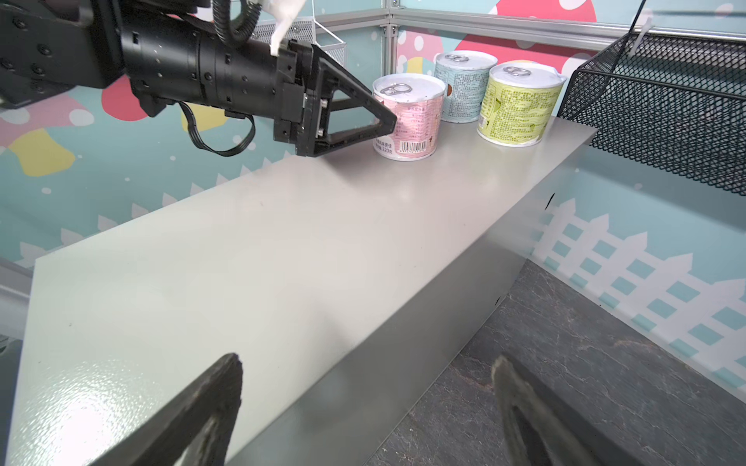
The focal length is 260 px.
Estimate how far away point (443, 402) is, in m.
0.428
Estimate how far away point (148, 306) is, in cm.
16.6
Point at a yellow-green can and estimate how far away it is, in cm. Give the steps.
Position in the image: (524, 86)
Edge pixels: (510, 146), (531, 62)
Size in pixels = √((531 - 510)² + (146 - 62)²) = 87 px
Real size ≈ 9.3 cm
Depth = focal length × real size / size in pixels = 260 × 9.3 / 87 = 27.8 cm
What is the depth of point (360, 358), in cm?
15.9
